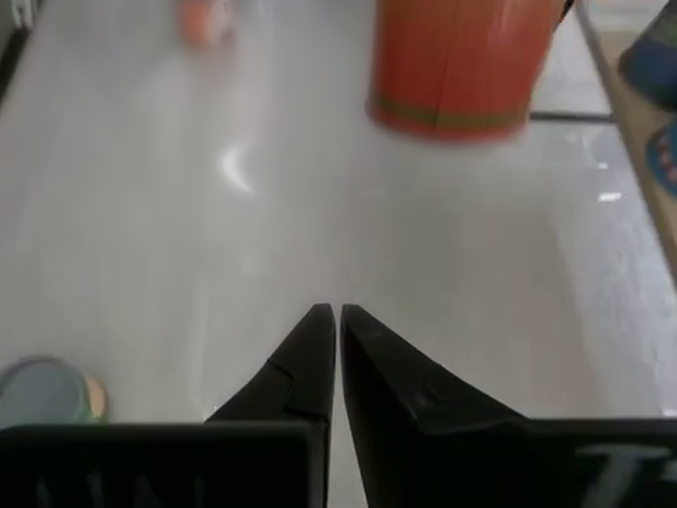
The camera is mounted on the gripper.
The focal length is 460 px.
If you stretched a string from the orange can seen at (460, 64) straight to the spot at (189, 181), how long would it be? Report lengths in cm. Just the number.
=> 31.8
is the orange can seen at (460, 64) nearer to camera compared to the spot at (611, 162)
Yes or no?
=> Yes
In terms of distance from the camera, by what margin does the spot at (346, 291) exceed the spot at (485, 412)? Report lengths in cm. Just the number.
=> 34.0
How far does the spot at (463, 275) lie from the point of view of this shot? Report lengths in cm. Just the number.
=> 42.3
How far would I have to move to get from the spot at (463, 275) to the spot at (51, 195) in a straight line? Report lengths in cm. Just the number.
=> 38.6
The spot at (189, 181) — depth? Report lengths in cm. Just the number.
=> 43.0
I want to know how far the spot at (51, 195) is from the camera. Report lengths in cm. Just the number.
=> 40.5
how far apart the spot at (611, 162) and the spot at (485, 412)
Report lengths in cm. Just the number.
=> 52.8
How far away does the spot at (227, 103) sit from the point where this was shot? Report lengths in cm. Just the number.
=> 47.7
